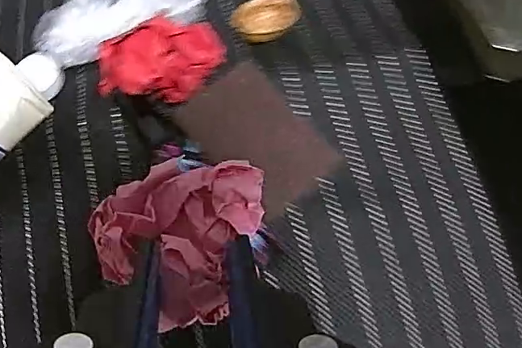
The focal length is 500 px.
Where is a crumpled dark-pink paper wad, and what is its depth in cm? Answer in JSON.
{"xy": [181, 229], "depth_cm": 13.9}
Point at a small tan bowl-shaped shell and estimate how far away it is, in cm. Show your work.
Location: (265, 15)
Endpoints: (231, 27), (301, 10)
Span in the image = √((301 − 231)² + (27 − 10)²) = 72 px
True span ≈ 4.4 cm
Distance from the camera = focal length × true span / span in the image = 500 × 4.4 / 72 = 30.6 cm
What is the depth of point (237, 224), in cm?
14.1
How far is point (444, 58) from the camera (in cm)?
27.5
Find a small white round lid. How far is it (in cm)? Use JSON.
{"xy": [45, 72], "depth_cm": 29.3}
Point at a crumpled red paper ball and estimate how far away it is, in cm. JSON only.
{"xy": [160, 56], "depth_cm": 24.3}
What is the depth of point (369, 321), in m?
0.216
